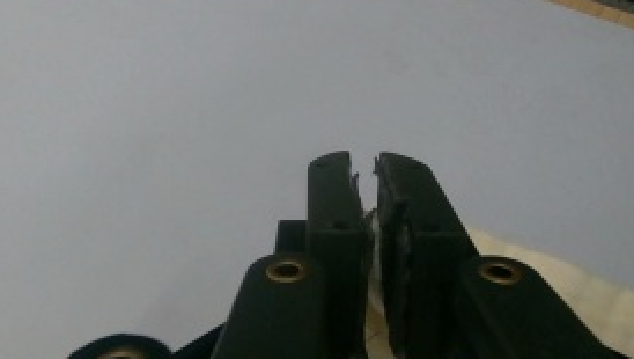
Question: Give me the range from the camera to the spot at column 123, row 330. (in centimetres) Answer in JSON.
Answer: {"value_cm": 15}

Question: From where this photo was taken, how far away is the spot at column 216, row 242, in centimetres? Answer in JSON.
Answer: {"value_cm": 16}

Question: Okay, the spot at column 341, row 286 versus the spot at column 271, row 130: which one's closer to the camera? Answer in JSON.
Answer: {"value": "spot at column 341, row 286"}

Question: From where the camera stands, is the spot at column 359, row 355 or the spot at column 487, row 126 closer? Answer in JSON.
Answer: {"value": "spot at column 359, row 355"}

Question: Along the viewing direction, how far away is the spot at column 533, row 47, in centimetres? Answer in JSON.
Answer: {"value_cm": 21}

